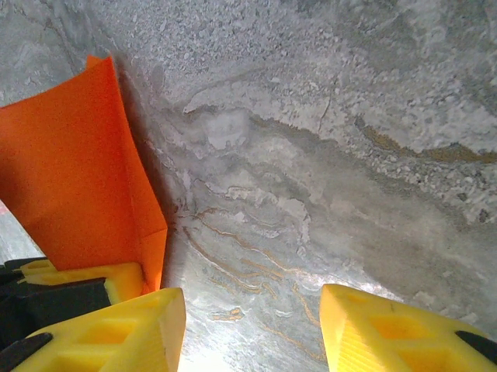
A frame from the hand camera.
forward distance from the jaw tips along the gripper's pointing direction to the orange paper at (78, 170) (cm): 8.3
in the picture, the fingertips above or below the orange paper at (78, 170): below
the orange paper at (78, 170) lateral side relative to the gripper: left
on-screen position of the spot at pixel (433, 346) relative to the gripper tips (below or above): below
